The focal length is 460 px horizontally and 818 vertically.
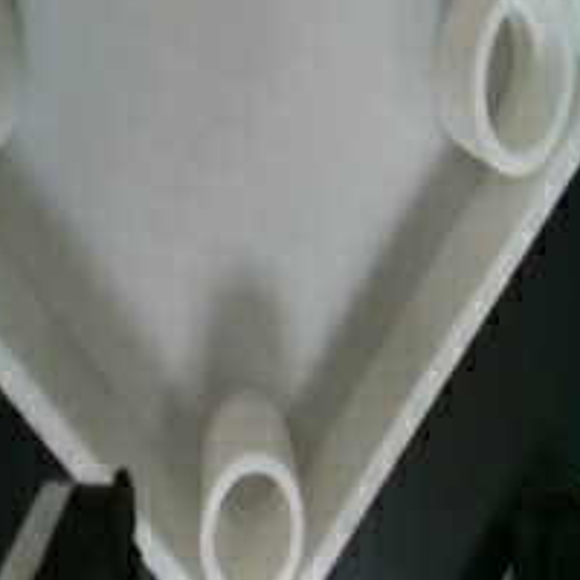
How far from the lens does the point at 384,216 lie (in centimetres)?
15.9

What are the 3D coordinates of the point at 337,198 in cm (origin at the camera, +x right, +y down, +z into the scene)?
(1.6, -1.8, 15.5)

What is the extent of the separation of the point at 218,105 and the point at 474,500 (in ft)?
0.451

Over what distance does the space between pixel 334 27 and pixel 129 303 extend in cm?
8.4

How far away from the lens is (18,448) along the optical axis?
6.09 inches

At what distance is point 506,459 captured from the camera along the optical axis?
7.52 inches

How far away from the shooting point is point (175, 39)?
0.455ft

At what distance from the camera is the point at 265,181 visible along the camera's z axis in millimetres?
151

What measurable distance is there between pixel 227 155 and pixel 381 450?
7.3 centimetres

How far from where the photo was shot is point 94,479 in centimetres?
13.6

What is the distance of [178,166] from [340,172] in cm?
5.3

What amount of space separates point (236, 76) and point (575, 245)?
138 millimetres

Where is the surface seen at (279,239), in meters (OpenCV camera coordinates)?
(-0.003, -0.010, 0.155)

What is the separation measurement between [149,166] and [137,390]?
0.043 metres

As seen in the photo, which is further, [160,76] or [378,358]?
[378,358]

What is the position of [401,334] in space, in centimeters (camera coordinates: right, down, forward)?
(4.0, 0.9, 16.2)

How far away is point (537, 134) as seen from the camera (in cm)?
13.8

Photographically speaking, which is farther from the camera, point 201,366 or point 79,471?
point 201,366

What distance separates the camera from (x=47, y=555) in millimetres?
69

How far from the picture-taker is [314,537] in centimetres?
15.4

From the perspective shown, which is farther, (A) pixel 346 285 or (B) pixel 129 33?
(A) pixel 346 285
